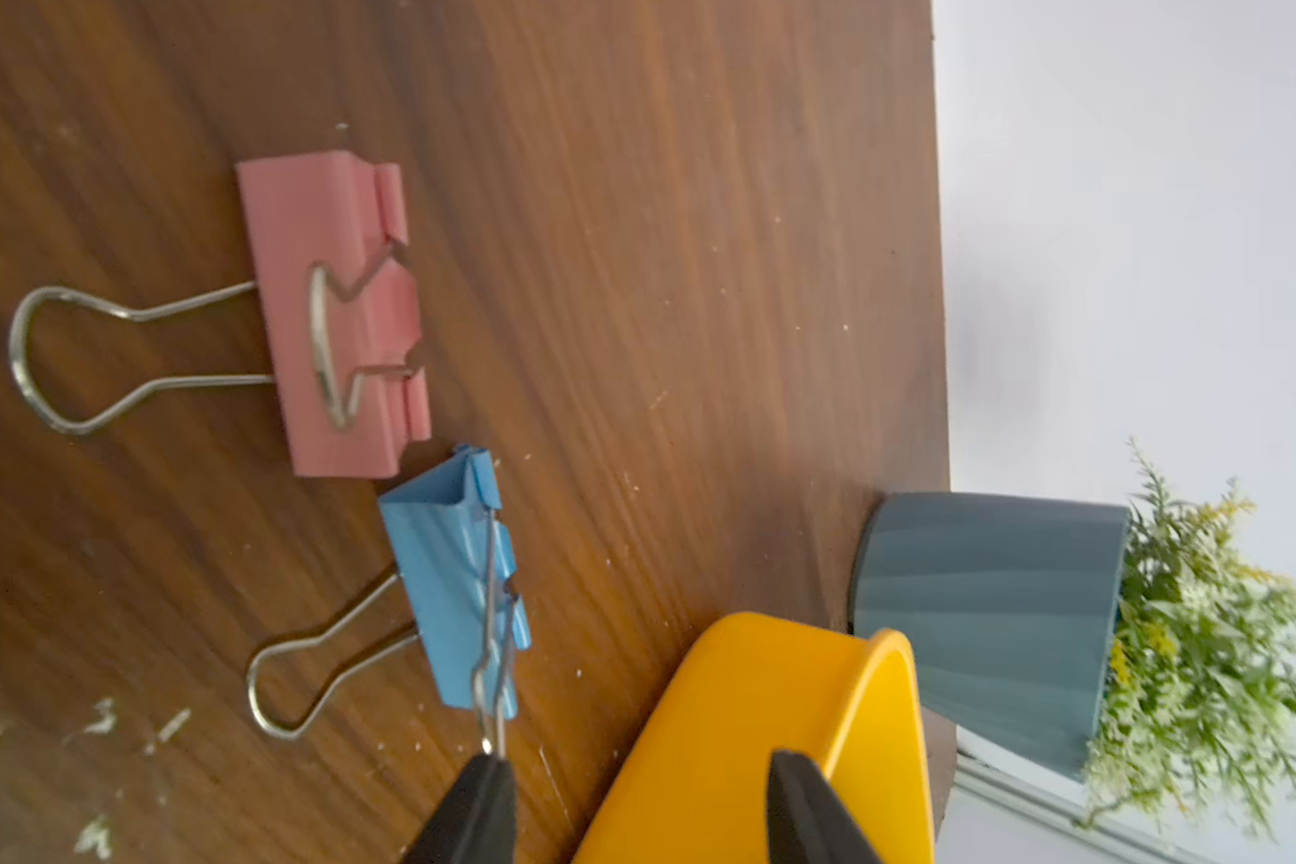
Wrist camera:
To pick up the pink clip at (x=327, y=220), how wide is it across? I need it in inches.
1.1 in

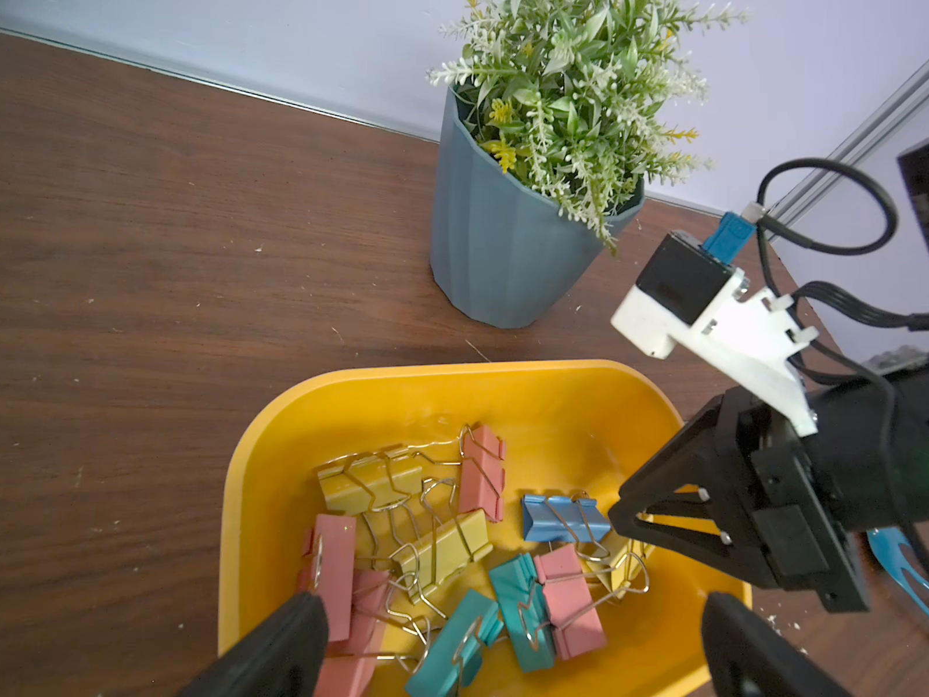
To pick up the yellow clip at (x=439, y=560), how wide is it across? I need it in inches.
1.0 in

